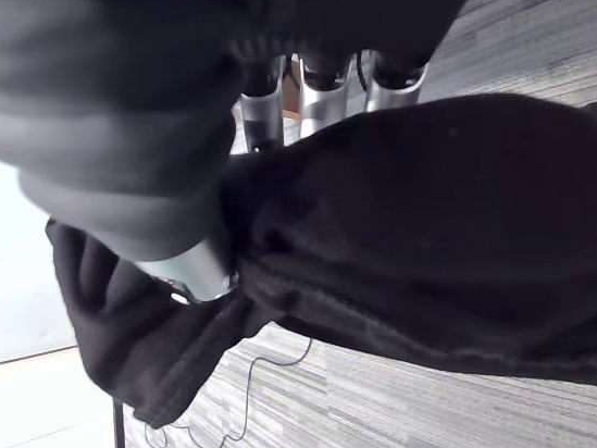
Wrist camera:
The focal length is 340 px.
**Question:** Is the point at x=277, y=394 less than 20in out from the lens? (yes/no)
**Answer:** No

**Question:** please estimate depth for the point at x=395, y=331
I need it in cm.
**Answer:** 13.3

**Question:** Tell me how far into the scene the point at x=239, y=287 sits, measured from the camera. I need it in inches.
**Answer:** 5.9

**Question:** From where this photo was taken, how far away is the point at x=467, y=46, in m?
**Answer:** 0.589

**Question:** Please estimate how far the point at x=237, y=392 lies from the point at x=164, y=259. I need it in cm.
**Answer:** 107.6

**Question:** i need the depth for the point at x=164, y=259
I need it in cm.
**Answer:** 8.5

